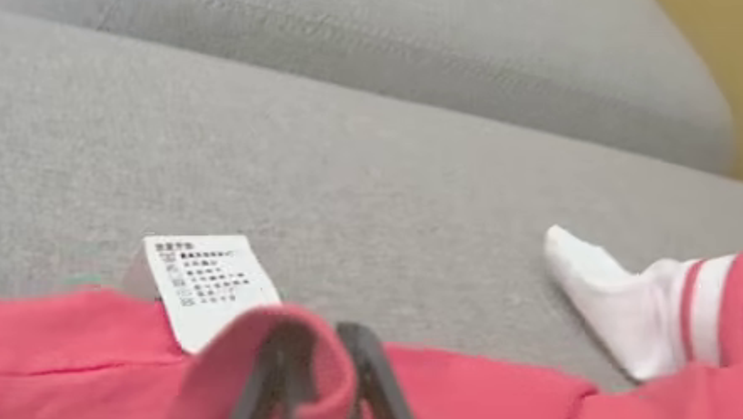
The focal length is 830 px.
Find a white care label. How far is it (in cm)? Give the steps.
Pixel: (207, 275)
Edge pixels: (162, 300), (250, 248)
Span in the image = √((250 - 162)² + (300 - 248)²) = 102 px
Real span ≈ 2.4 cm
Distance = focal length · real span / span in the image = 830 · 2.4 / 102 = 19.5 cm
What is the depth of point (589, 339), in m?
0.279
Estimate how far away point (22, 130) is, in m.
0.249
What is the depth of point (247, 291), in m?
0.186
